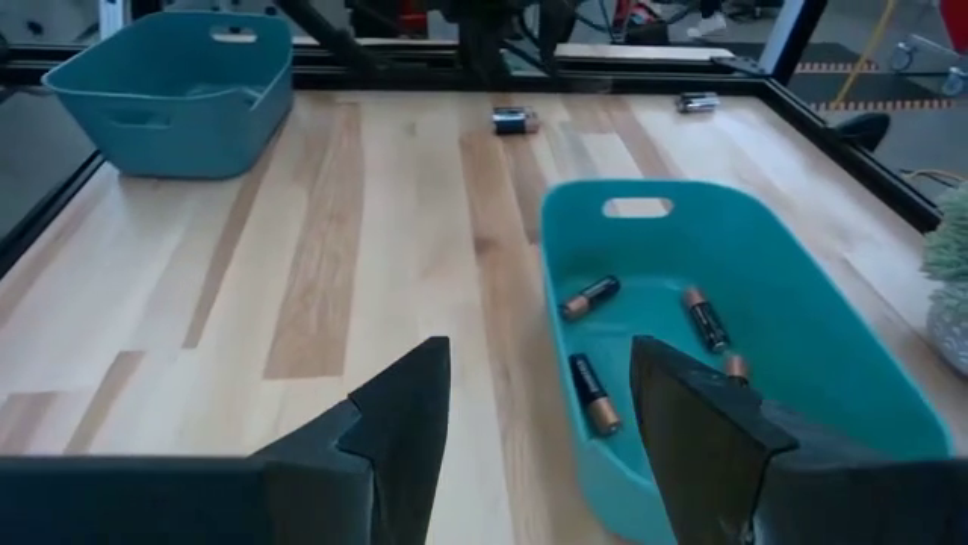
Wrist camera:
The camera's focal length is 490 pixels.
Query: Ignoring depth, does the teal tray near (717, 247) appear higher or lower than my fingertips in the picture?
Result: Higher.
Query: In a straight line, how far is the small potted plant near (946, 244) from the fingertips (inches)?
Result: 13
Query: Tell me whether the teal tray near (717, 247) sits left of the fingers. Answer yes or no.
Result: No.
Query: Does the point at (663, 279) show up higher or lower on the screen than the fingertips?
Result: Higher.
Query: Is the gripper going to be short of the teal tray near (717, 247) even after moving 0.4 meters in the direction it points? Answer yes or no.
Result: No.
